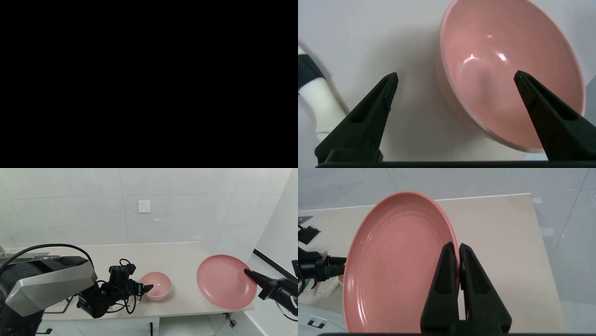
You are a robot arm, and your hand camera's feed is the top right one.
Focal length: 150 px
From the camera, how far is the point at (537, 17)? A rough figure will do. Roughly 163 millimeters.
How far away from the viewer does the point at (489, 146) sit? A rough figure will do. Roughly 183 millimeters.
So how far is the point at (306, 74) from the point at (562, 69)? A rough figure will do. Roughly 245 millimeters.
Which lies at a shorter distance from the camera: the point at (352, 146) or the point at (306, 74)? The point at (352, 146).
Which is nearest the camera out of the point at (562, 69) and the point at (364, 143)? The point at (364, 143).
